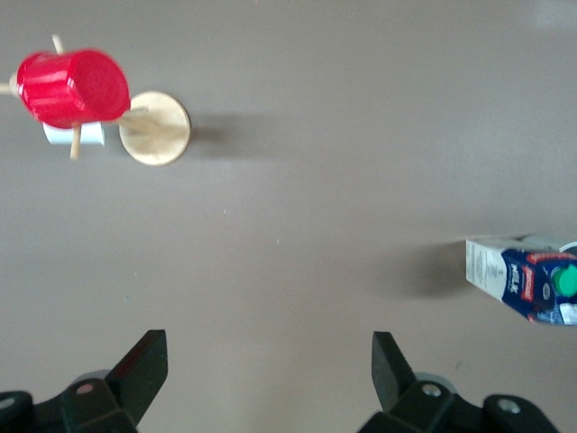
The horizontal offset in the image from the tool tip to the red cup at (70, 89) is 18.3 cm to the left.
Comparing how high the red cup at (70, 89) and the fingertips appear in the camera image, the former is higher.
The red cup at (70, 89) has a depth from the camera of 30.2 cm.
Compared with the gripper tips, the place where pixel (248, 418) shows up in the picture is lower.
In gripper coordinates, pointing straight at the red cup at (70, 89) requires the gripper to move up.
